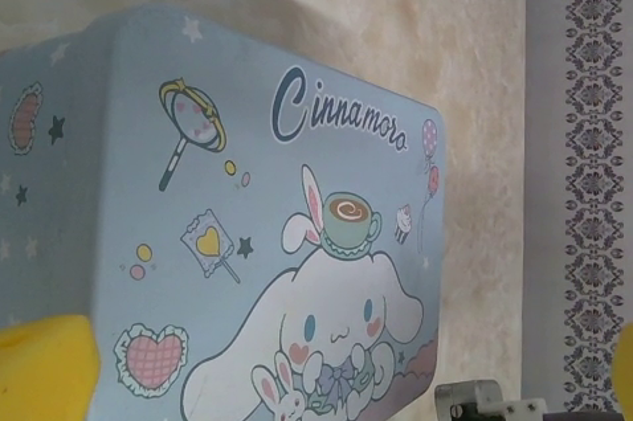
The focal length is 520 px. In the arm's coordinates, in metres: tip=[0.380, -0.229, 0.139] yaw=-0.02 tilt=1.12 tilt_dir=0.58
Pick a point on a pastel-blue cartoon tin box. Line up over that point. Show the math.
Pastel-blue cartoon tin box: pixel (179, 183)
Spot straight below the gripper: (173, 313)
Offset right in the image: about -0.001 m
Offset up in the image: about 0.029 m
Image right, in the arm's axes = (cos(yaw), sin(yaw)) = (cos(-0.02), sin(-0.02)) = (1.000, -0.020)
Image up, in the arm's axes = (-sin(yaw), cos(yaw)) = (0.020, 1.000)
Move = offset right * image right + offset up * image up = -0.001 * (1.000, -0.020) + 0.029 * (0.020, 1.000) = (0.000, 0.029) m
Target = tip + move = (0.380, -0.229) + (0.000, 0.029) = (0.380, -0.200) m
Distance to move = sqrt(0.000^2 + 0.029^2) = 0.029 m
Lined up before the move (within 0.02 m)? 0.029 >= 0.02, so no
